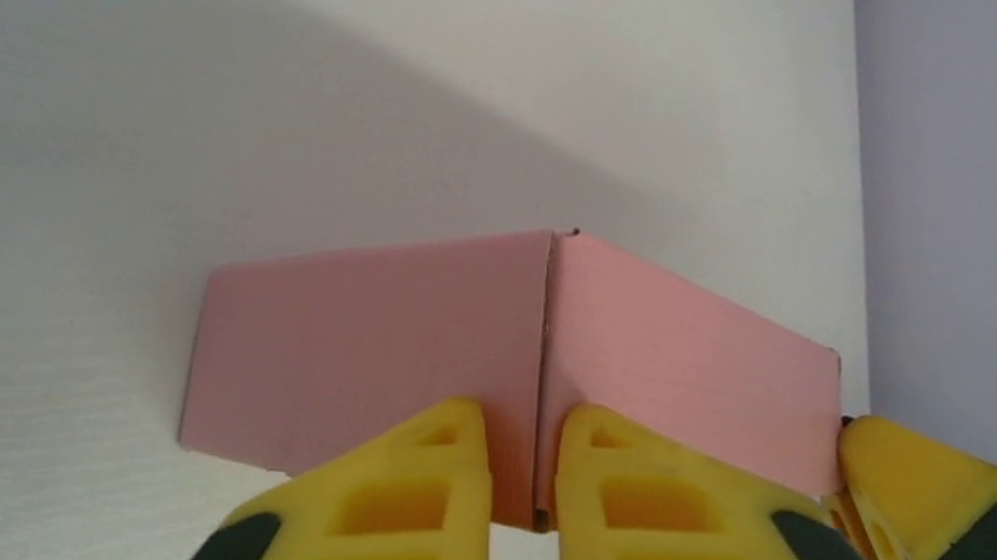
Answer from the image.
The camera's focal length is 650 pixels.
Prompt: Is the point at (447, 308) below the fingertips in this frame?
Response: no

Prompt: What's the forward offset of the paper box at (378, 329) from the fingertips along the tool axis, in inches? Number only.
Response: 0.7

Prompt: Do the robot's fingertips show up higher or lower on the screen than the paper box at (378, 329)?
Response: lower

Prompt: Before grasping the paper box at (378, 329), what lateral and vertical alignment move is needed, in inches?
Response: 1.0 to the left, then 0.2 up

